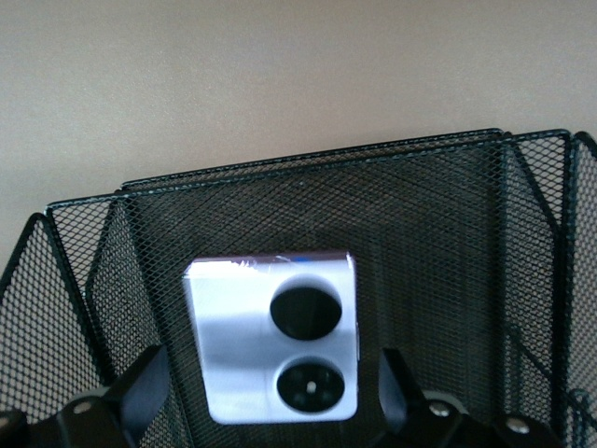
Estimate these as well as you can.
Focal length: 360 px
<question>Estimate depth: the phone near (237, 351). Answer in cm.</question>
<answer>approx. 16.4cm</answer>
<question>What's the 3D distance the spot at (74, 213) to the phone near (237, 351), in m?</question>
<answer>approx. 0.109m</answer>
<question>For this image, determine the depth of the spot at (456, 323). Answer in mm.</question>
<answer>approx. 251mm</answer>
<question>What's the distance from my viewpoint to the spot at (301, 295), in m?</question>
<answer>approx. 0.155m</answer>
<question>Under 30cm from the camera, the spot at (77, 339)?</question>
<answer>yes</answer>
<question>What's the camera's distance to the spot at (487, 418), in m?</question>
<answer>approx. 0.264m</answer>
